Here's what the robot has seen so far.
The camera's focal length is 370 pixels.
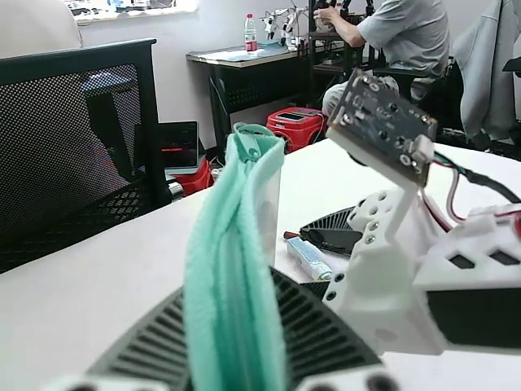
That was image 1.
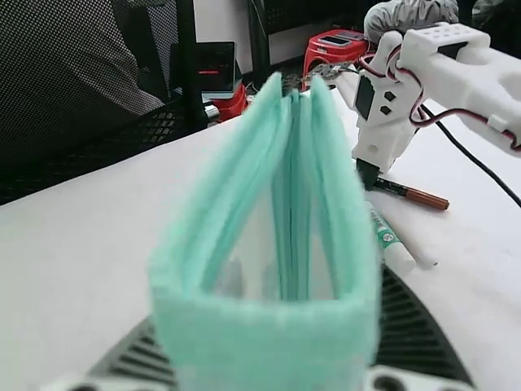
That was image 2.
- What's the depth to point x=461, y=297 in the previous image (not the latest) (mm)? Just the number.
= 132
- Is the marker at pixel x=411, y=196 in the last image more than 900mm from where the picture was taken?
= Nope.
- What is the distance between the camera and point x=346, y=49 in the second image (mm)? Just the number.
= 1961
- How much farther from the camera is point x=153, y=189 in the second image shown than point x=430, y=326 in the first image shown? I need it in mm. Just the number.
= 265
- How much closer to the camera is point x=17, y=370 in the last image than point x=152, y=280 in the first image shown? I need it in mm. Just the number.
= 143
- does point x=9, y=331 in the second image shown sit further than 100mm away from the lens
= Yep.
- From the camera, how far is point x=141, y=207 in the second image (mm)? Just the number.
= 389
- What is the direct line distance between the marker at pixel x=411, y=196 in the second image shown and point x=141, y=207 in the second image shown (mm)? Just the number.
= 286
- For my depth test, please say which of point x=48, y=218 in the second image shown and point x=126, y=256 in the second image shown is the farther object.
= point x=48, y=218 in the second image shown
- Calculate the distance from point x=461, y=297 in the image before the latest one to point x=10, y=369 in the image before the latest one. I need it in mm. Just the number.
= 384
